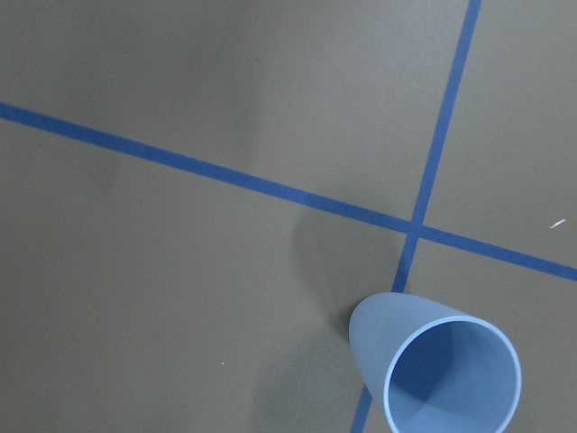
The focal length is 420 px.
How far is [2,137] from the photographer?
0.28m

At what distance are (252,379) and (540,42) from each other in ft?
1.13

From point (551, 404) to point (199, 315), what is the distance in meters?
0.31

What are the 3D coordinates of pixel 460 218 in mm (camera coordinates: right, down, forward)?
(135, 0, 330)

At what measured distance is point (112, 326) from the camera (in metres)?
0.29

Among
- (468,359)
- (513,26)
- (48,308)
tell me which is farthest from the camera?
(513,26)

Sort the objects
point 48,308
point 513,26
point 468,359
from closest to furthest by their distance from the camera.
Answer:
point 468,359, point 48,308, point 513,26

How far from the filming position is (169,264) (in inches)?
11.75

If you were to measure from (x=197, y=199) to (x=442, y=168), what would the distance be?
0.19 meters

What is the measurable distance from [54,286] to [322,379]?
204 millimetres

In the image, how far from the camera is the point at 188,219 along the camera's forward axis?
0.979 ft

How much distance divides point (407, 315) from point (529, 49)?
0.793ft

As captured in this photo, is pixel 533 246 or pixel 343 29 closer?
pixel 343 29

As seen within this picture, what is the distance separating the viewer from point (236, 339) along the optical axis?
1.015 feet

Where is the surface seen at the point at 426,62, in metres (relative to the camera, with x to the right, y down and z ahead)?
(0.104, -0.118, 0.317)

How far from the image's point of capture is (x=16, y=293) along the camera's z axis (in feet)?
0.93

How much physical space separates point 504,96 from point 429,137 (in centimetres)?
7.0

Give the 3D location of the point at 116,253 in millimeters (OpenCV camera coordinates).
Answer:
(-120, 24, 292)

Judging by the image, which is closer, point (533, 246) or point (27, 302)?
point (27, 302)

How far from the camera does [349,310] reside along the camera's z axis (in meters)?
0.32

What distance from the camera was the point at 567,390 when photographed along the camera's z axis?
1.171 feet

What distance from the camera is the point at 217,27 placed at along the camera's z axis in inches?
11.51

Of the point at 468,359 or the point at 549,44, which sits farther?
the point at 549,44
